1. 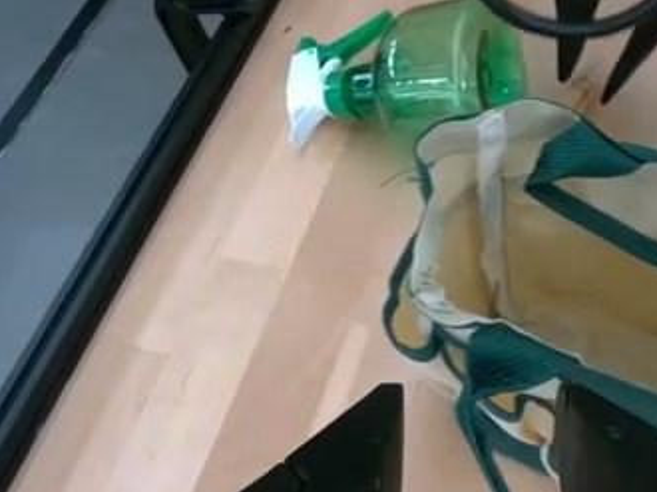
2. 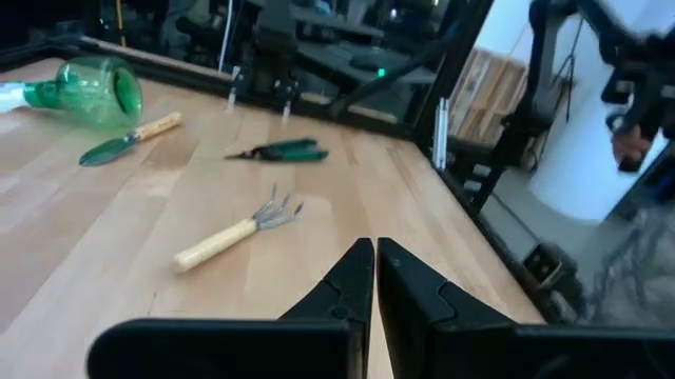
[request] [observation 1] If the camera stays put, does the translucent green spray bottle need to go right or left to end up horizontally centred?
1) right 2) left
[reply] 2) left
